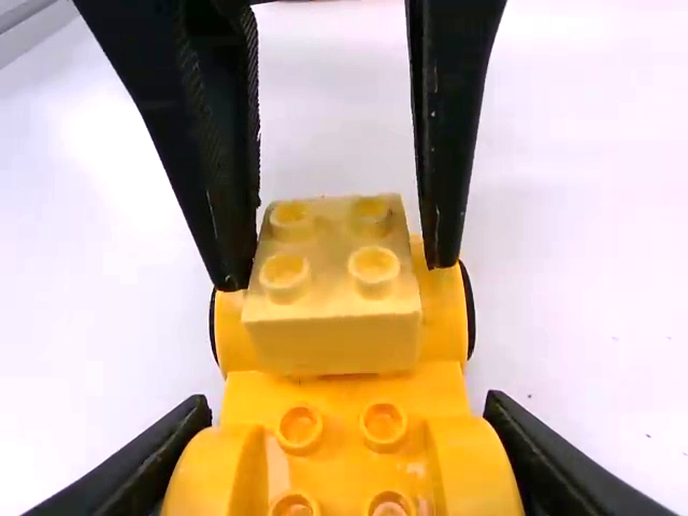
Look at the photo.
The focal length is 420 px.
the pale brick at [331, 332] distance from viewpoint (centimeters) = 7.9
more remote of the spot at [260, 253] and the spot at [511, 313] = spot at [511, 313]
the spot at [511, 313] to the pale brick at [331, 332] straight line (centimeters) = 6.7
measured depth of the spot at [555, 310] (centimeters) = 12.3
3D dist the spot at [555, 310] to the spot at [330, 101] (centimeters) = 15.6
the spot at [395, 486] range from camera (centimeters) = 7.8
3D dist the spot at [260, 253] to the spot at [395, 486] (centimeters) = 5.1
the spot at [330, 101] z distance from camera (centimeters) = 22.2
